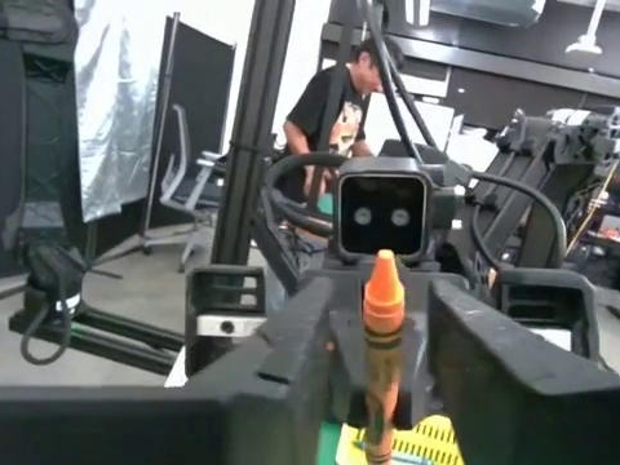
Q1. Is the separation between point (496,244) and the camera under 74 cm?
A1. yes

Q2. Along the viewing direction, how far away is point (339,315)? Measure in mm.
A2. 159 mm

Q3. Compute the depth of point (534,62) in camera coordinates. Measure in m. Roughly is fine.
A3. 3.97 m

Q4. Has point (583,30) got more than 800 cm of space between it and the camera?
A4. no

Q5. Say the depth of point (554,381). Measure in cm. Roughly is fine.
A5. 6 cm

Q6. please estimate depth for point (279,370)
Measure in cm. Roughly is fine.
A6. 6 cm

